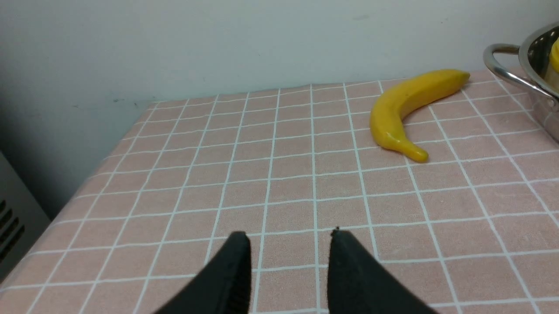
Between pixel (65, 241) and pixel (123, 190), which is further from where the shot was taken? pixel (123, 190)
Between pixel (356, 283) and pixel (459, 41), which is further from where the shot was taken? pixel (459, 41)
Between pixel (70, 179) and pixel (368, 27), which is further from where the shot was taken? pixel (70, 179)
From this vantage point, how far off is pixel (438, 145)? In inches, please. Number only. 16.0
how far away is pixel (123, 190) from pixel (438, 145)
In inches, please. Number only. 12.9
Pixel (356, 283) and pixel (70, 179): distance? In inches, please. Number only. 29.3
